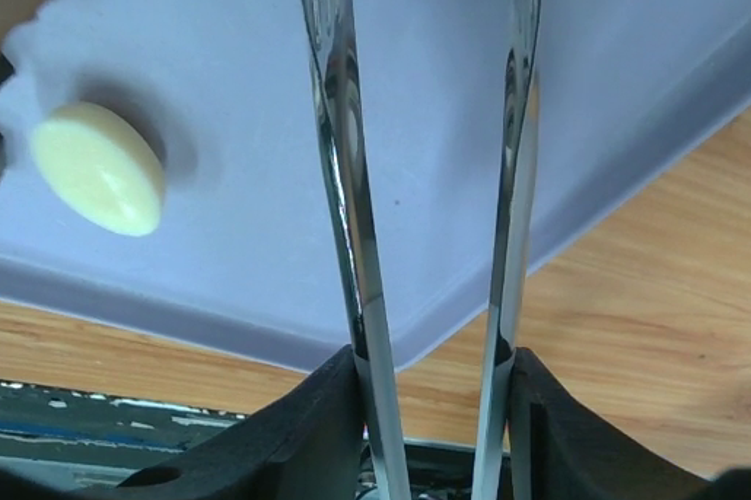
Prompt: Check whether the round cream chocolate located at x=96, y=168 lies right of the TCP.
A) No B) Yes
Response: A

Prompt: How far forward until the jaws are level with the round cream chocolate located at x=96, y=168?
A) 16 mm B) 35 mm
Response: B

